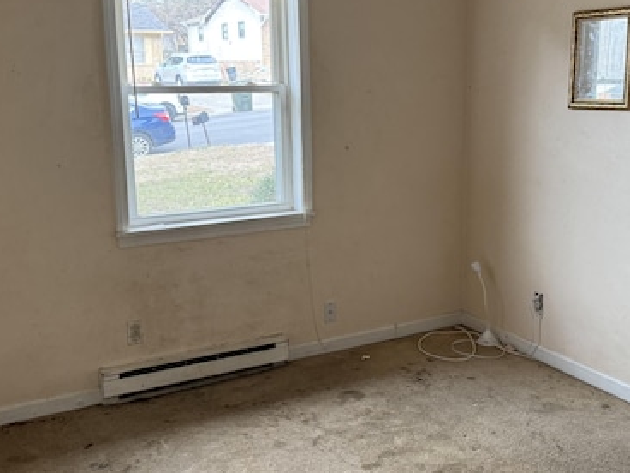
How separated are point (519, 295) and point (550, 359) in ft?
1.27

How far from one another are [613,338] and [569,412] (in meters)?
0.44

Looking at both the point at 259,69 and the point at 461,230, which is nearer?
the point at 259,69

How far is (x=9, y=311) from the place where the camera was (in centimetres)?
334

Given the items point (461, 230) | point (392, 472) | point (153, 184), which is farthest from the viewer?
point (461, 230)

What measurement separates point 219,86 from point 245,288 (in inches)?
40.0

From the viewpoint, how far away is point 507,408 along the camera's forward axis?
337 cm

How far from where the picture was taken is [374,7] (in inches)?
150

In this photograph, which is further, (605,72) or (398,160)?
(398,160)

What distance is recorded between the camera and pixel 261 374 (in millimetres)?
3827

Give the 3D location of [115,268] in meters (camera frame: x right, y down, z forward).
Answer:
(-0.91, 0.14, 3.50)

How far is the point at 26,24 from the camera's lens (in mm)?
3142

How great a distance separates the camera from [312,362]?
13.0 feet

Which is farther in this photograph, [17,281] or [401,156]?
[401,156]

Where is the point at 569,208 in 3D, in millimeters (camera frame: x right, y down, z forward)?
(1277, -142, 3625)

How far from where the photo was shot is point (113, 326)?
3550 mm

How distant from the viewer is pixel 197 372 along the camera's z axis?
371 cm

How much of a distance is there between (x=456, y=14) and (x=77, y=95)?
2.06 metres

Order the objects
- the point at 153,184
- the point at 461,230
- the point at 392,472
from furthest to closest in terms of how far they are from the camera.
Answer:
1. the point at 461,230
2. the point at 153,184
3. the point at 392,472

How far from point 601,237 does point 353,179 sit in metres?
1.31

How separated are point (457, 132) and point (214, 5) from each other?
155 cm

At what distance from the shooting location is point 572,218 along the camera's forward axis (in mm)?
3615

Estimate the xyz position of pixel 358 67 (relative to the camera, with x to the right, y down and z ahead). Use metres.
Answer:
(0.23, -0.88, 3.84)
